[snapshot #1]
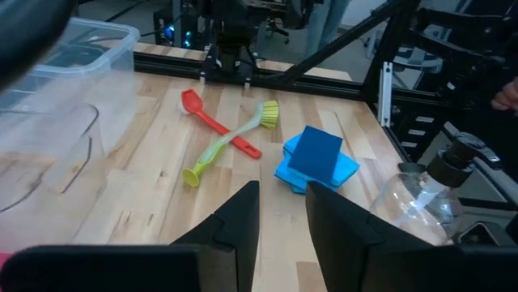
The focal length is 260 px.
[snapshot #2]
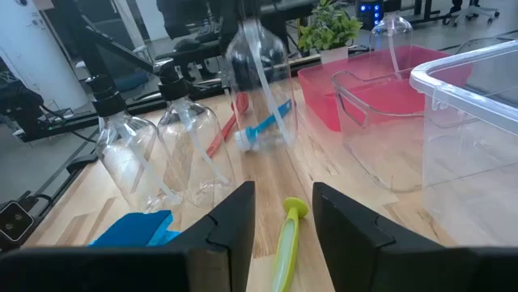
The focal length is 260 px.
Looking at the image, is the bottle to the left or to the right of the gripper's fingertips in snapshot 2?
Left

